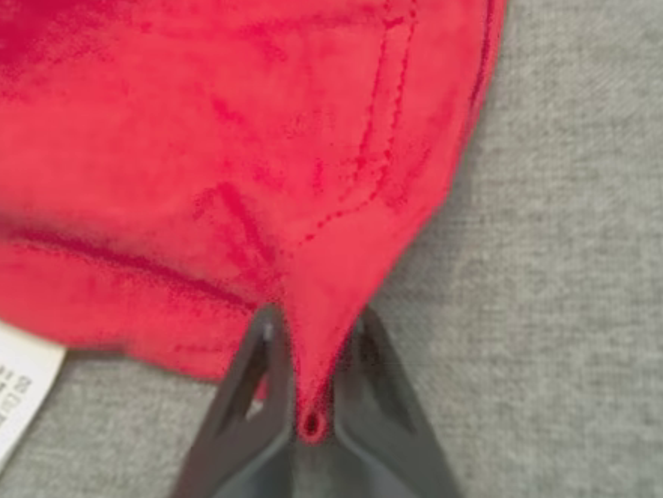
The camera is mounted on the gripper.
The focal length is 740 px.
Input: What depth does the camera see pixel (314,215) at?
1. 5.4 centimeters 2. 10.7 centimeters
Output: 2. 10.7 centimeters
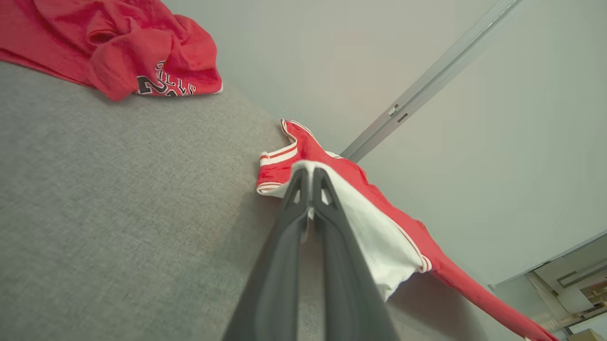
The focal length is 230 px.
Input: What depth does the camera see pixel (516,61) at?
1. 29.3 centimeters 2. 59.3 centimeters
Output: 2. 59.3 centimeters
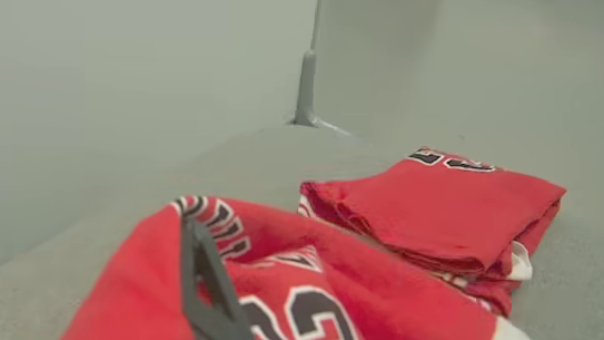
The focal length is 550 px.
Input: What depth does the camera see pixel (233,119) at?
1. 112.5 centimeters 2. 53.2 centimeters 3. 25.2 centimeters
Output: 1. 112.5 centimeters
